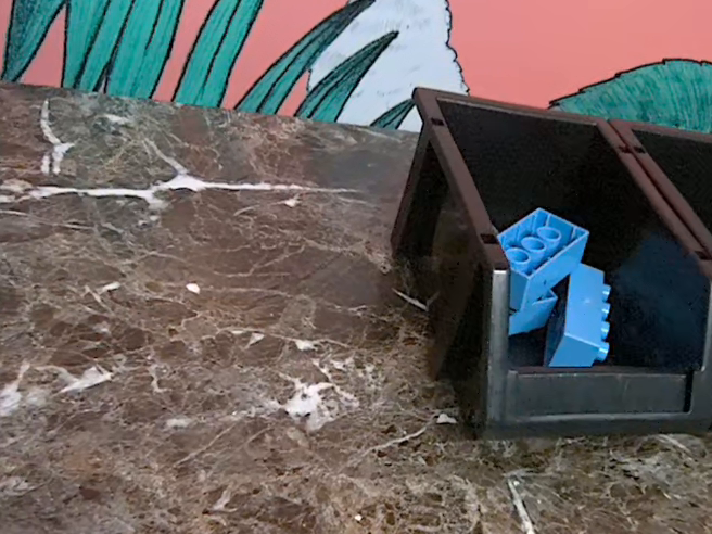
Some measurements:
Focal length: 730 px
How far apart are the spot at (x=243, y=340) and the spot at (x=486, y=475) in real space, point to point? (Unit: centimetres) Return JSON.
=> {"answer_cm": 12.6}
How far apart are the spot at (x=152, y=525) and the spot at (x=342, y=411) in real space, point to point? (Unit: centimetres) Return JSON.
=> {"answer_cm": 9.5}
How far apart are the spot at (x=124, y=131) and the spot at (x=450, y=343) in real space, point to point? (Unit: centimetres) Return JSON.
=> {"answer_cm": 24.0}
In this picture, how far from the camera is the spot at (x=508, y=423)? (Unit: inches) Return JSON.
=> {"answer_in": 11.6}
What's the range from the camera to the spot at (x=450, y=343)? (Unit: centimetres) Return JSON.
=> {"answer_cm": 33.2}
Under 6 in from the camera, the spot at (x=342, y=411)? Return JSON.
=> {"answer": false}
